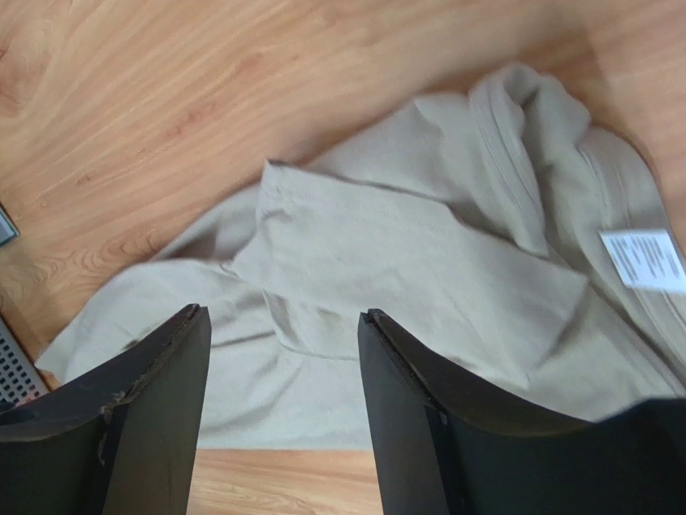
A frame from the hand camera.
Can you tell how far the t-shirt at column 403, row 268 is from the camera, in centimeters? 30.3 cm
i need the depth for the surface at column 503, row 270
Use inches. 11.3 in
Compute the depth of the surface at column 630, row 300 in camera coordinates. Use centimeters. 27.1 cm
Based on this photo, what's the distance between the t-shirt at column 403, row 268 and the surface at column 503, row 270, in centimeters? 5.3 cm
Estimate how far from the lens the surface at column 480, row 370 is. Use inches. 12.6 in
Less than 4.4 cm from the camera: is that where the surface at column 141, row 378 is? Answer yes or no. no
